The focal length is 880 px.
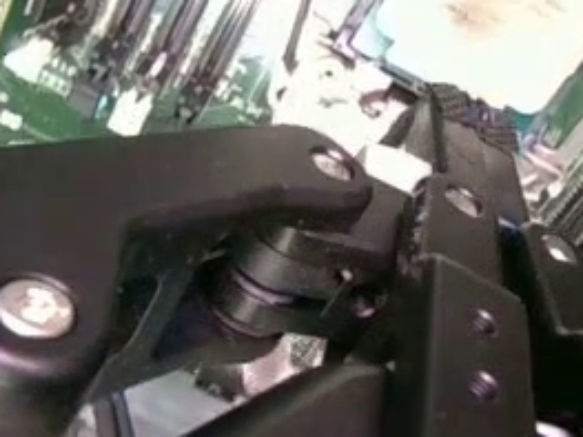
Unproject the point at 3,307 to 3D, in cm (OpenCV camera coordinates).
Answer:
(-2.2, 0.7, 7.0)

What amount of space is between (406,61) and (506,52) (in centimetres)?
2.2

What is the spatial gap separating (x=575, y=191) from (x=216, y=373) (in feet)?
0.377

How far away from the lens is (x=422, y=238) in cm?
10.8

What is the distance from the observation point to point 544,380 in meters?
0.104

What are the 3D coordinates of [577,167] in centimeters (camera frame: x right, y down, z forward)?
(6.8, -1.2, 20.4)

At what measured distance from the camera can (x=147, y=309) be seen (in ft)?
0.324

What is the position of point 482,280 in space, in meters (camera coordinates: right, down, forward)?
(0.022, 0.007, 0.100)

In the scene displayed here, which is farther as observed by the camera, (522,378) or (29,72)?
(29,72)

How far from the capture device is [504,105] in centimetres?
19.1

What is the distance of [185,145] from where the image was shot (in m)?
0.103

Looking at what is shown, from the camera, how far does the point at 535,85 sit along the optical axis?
0.614 ft

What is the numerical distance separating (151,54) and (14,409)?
5.63 inches

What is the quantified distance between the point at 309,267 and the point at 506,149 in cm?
5.6

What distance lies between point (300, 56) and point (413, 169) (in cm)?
6.9

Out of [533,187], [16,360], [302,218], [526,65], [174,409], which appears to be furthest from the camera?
[174,409]

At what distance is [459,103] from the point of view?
155mm

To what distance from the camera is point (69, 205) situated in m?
0.084

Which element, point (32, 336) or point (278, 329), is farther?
point (278, 329)

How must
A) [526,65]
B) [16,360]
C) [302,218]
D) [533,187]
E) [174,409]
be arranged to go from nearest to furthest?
[16,360] → [302,218] → [526,65] → [533,187] → [174,409]

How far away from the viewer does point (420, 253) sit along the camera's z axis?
4.10 inches

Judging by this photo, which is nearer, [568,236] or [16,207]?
[16,207]
